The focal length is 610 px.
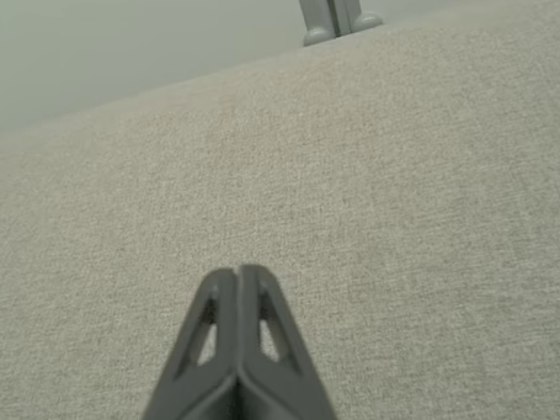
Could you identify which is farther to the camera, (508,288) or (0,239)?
(0,239)

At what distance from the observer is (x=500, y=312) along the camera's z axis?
238mm

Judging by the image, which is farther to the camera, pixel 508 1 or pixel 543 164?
pixel 508 1

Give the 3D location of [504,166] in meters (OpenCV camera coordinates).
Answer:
(0.103, -0.020, 0.297)

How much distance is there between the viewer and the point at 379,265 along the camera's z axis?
271 millimetres

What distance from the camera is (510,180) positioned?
289 millimetres

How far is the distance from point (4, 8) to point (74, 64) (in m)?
0.124

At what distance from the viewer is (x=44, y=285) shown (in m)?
0.328

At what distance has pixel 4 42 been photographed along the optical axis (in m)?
0.882

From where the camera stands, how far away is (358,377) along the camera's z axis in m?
0.233

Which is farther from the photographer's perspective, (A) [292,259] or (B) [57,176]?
(B) [57,176]

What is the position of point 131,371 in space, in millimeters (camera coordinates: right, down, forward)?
(-67, 73, 265)

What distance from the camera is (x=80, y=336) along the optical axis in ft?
0.950

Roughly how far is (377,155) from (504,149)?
0.201ft

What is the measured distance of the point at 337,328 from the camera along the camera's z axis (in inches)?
9.91

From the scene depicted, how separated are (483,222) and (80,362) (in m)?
0.194

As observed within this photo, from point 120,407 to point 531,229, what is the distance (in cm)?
18.9

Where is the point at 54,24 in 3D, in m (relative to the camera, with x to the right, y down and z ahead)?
(-0.330, -0.272, 0.864)

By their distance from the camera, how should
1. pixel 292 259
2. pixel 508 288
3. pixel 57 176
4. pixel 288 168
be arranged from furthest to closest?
pixel 57 176
pixel 288 168
pixel 292 259
pixel 508 288

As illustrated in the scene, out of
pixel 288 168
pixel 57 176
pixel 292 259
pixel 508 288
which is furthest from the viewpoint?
pixel 57 176

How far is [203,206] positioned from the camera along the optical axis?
1.117ft

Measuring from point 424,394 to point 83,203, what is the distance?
0.253 meters

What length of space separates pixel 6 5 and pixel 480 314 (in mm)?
838
